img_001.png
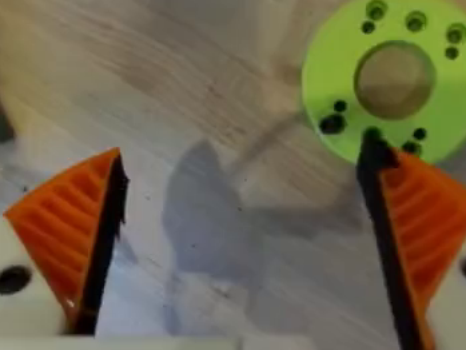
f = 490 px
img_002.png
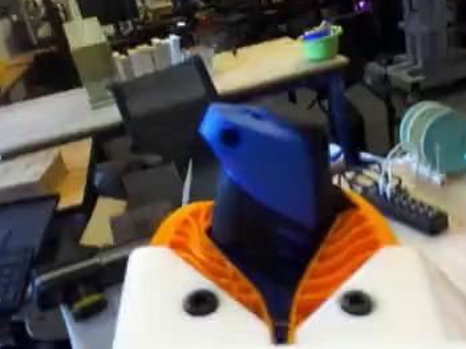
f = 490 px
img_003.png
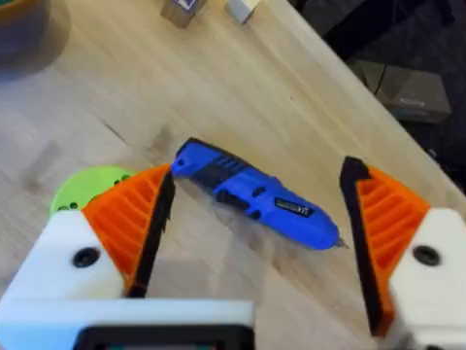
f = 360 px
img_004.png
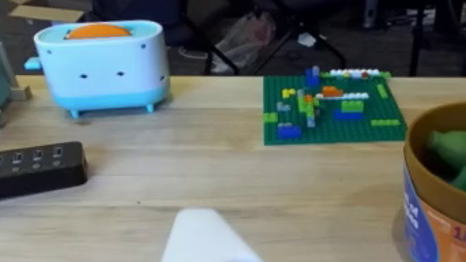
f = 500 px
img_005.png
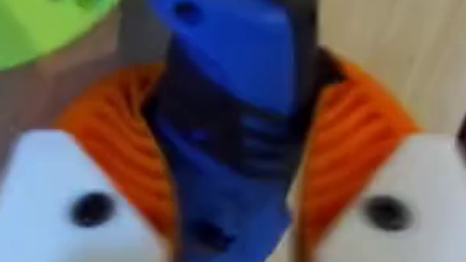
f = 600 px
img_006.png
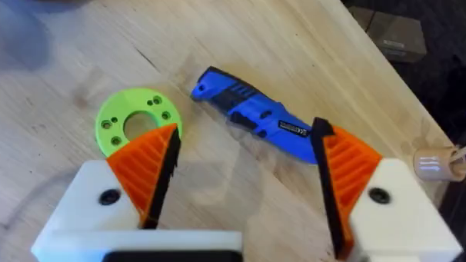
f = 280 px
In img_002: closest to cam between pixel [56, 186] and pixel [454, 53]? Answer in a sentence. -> Measured from the camera, the closer of pixel [56, 186] and pixel [454, 53] is pixel [56, 186].
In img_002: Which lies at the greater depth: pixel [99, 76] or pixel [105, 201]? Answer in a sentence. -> Comparing how far pixel [99, 76] and pixel [105, 201] are from the camera, the farther is pixel [99, 76].
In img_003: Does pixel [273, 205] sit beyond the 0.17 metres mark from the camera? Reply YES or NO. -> YES.
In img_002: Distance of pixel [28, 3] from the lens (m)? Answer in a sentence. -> The distance from the camera to pixel [28, 3] is 4.871 metres.
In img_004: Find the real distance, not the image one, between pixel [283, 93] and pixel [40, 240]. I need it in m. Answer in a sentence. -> The straight-line distance between pixel [283, 93] and pixel [40, 240] is 0.318 metres.
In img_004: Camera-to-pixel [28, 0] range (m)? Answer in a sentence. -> Seen from the camera, pixel [28, 0] lies at a depth of 3.180 metres.
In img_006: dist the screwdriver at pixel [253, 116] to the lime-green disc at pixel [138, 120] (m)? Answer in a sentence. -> The 3D distance between the screwdriver at pixel [253, 116] and the lime-green disc at pixel [138, 120] comes to 0.132 metres.
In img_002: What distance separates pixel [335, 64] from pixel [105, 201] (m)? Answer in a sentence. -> A string stretched from pixel [335, 64] to pixel [105, 201] would measure 1.181 metres.
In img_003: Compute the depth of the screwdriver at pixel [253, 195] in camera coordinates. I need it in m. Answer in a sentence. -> The screwdriver at pixel [253, 195] is at a depth of 0.357 metres.
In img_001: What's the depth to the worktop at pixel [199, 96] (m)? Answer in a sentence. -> In camera coordinates, the worktop at pixel [199, 96] has a depth of 0.285 metres.
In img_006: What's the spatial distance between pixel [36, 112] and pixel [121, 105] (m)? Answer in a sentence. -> Taking depth into account, pixel [36, 112] and pixel [121, 105] are 0.077 metres apart.
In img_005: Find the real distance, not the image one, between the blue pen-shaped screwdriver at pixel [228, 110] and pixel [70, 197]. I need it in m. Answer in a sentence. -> From the blue pen-shaped screwdriver at pixel [228, 110] to pixel [70, 197] it is 0.052 metres.
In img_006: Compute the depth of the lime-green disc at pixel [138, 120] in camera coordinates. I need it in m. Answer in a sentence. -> Seen from the camera, the lime-green disc at pixel [138, 120] lies at a depth of 0.311 metres.
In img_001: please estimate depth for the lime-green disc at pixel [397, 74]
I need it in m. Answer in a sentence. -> The camera is separated from the lime-green disc at pixel [397, 74] by 0.254 metres.
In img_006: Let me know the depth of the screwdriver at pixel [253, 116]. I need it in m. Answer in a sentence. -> The depth of the screwdriver at pixel [253, 116] is 0.337 metres.
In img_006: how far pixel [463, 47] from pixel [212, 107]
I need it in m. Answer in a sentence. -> The straight-line distance between pixel [463, 47] and pixel [212, 107] is 2.616 metres.
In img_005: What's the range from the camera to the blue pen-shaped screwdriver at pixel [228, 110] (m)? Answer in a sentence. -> The blue pen-shaped screwdriver at pixel [228, 110] has a depth from the camera of 0.159 metres.
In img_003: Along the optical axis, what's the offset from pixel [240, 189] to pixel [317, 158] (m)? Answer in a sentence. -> The depth of pixel [317, 158] exceeds that of pixel [240, 189] by 0.106 metres.
